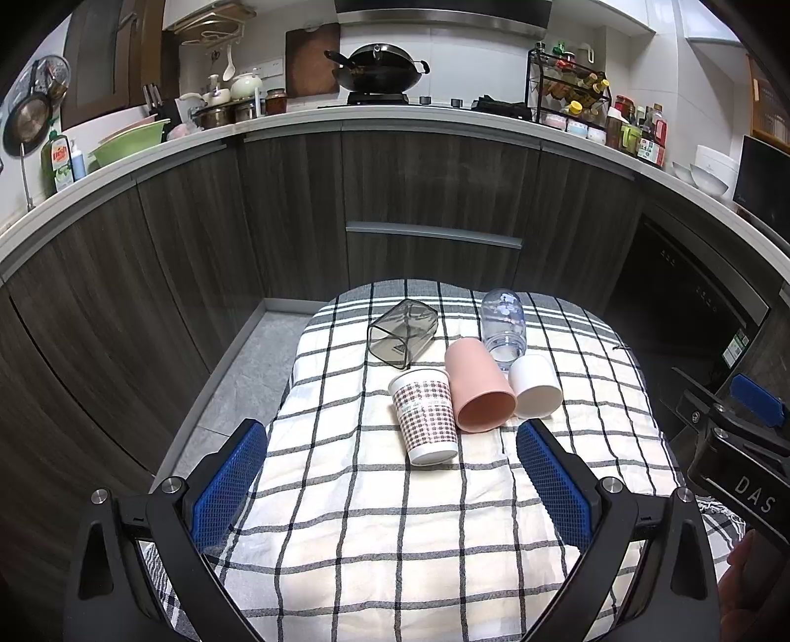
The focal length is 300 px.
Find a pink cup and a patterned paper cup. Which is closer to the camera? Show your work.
Pink cup: pixel (492, 402), depth ~ 34.7 cm
Patterned paper cup: pixel (420, 391), depth ~ 31.3 cm
Comparison: 31.3 < 34.7
Closer: patterned paper cup
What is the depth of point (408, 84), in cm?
81.8
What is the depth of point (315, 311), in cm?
123.5
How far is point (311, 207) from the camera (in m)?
0.928
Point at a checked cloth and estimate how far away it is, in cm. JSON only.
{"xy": [346, 542], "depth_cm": 24.3}
